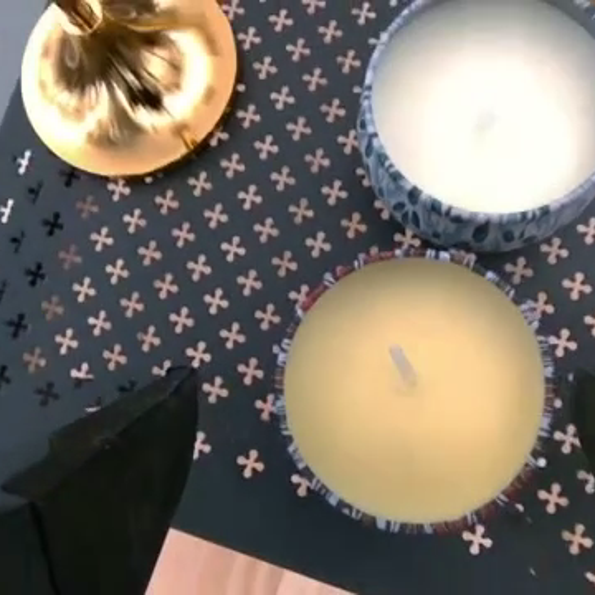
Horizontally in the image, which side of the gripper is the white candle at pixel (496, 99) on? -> right
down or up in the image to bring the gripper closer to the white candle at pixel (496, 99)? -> up
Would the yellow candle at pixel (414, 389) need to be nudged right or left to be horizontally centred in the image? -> left
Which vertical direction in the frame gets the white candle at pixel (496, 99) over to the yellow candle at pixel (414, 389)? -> down
